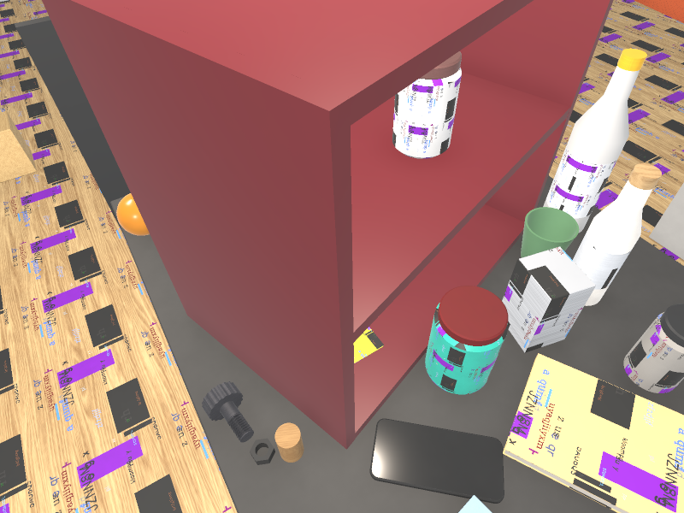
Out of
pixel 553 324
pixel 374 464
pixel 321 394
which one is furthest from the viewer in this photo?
pixel 553 324

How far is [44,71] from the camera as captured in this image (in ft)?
2.582

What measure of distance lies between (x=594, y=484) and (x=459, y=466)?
0.149 m

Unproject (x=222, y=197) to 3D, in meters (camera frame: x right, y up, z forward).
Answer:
(-0.098, 0.048, 0.384)

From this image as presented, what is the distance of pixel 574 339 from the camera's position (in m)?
0.676

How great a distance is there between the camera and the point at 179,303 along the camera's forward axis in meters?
0.739

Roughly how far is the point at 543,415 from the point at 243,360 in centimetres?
40.0

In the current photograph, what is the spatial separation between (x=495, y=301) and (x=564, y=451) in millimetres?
194

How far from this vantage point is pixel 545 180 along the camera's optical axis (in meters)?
0.752

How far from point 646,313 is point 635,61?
359mm

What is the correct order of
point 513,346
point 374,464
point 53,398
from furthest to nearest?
point 53,398
point 513,346
point 374,464

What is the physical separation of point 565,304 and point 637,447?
18.3 cm

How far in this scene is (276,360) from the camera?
0.552 m

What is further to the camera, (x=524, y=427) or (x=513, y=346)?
(x=513, y=346)

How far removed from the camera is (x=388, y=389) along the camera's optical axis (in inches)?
24.14

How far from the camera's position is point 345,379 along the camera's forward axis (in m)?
0.452

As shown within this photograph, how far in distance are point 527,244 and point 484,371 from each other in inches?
10.10

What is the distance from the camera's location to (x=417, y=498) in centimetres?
53.9

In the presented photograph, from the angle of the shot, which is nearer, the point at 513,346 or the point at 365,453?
the point at 365,453

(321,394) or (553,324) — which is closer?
(321,394)

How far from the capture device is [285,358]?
0.525m

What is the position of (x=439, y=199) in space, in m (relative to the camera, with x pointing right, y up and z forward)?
(0.110, 0.064, 0.527)

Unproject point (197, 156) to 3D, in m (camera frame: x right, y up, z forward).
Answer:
(-0.114, 0.079, 0.370)
